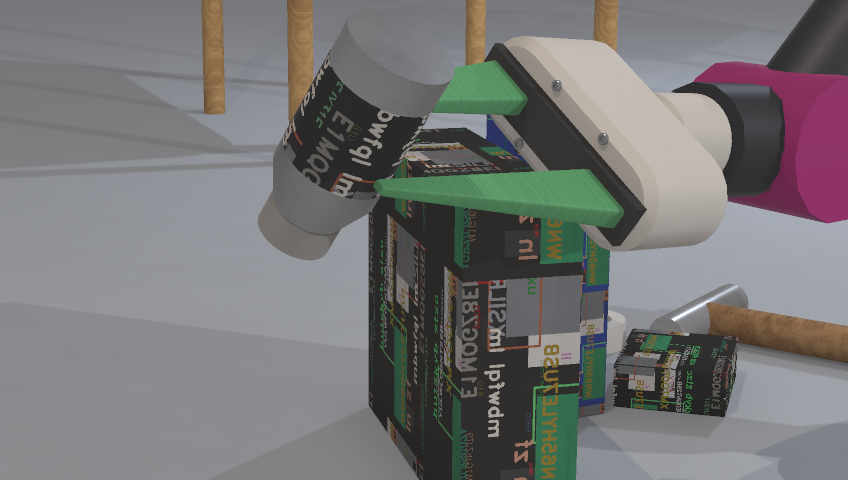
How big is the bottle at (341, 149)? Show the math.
Actual span ≈ 9.9 cm
Endpoints: (283, 252), (413, 24)
Apparent span = sqrt((413 - 283)^2 + (252 - 24)^2) = 262 px
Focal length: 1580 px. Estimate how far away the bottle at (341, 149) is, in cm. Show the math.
Depth = focal length * actual span / apparent span = 1580 * 9.9 / 262 = 59.7 cm
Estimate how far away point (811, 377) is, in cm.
104.9
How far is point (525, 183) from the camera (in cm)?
62.1
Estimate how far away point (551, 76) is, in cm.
67.4
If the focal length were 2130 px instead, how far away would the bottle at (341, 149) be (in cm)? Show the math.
Depth = focal length * actual span / apparent span = 2130 * 9.9 / 262 = 80.5 cm
